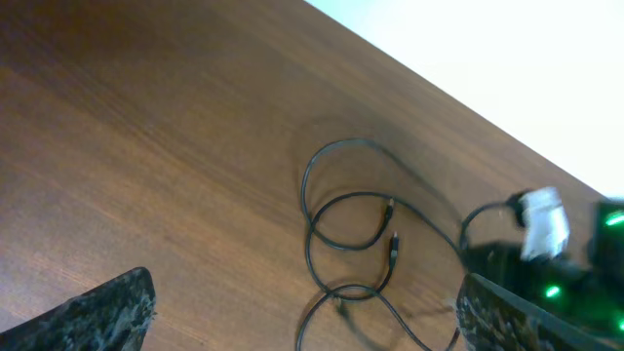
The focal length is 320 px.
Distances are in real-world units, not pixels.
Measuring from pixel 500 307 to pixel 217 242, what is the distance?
0.383 meters

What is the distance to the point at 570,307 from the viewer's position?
0.287 m

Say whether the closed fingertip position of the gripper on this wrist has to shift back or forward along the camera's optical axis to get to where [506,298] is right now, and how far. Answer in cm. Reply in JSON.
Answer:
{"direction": "back", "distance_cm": 1.9}

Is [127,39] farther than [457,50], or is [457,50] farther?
[457,50]

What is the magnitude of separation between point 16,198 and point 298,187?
0.343m

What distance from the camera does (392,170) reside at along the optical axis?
544 mm

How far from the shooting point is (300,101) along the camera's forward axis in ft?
1.758

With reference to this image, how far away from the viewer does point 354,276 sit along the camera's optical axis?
456 millimetres

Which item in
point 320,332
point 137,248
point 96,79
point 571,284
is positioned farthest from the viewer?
point 96,79

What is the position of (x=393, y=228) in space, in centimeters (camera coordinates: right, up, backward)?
(12.7, -8.3, -50.4)

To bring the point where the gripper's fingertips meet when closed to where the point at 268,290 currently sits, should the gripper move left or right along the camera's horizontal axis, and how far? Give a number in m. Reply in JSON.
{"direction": "left", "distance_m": 0.058}

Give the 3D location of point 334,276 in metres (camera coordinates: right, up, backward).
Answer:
(0.030, -0.142, -0.447)

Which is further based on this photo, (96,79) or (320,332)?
(96,79)

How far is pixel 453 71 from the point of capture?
2.011ft

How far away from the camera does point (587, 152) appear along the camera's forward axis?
62.7cm

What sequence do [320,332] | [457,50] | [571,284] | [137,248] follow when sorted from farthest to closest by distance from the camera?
[457,50] > [320,332] > [137,248] > [571,284]

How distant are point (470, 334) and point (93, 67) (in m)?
0.545

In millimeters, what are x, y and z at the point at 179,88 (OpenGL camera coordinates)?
(-202, 133, -477)

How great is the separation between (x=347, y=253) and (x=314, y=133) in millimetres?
198

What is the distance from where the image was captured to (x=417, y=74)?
0.651 m

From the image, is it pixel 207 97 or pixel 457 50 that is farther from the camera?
pixel 457 50

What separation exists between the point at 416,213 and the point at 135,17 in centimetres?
55.3

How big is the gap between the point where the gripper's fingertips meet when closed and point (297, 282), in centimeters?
35.2

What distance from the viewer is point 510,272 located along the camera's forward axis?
339 mm

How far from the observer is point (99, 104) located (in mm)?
431

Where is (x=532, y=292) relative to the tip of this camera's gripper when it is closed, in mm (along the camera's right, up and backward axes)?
(224, -85, -223)

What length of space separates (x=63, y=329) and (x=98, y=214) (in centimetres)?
38.8
